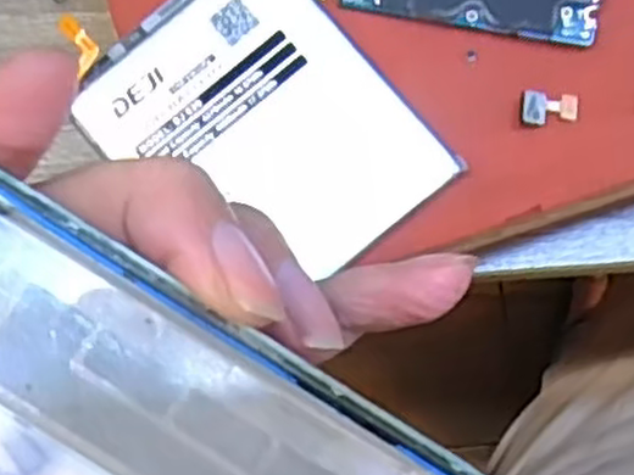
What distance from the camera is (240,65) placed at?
0.679 ft

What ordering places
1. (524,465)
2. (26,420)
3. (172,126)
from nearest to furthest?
(26,420)
(172,126)
(524,465)

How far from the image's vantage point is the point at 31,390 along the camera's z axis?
0.419 ft

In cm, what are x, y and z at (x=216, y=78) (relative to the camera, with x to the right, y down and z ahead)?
(-2.3, -3.7, 20.7)

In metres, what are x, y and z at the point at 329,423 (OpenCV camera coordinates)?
(0.002, 0.028, 0.134)

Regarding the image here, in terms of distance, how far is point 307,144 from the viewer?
0.673ft

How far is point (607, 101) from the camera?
21.1cm

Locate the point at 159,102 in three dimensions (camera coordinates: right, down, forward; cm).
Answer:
(-3.7, -3.1, 20.5)

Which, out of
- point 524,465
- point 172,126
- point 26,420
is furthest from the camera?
point 524,465

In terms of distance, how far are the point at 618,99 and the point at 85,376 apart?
140 millimetres

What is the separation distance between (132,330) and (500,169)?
106 mm

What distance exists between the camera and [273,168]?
0.669ft

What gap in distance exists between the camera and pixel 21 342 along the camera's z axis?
0.129 meters

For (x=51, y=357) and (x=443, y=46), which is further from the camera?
(x=443, y=46)

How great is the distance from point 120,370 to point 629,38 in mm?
145

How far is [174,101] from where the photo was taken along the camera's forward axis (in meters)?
0.205

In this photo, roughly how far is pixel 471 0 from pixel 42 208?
0.122 m

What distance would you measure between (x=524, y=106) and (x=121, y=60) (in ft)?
0.307

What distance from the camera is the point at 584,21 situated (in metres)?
0.210

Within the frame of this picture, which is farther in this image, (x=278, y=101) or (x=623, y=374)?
(x=623, y=374)

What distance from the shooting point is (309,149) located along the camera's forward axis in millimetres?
205

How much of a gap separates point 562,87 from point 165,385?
4.92 inches

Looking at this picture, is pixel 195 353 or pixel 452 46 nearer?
pixel 195 353
